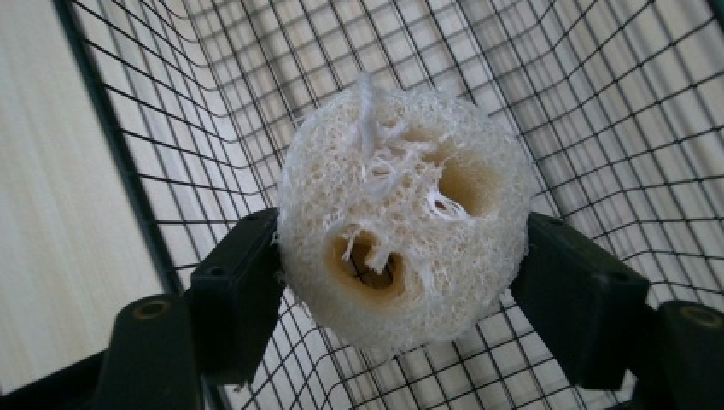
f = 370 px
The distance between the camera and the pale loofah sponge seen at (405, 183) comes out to 6.9 centimetres.
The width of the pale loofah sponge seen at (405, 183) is 5.0 centimetres.
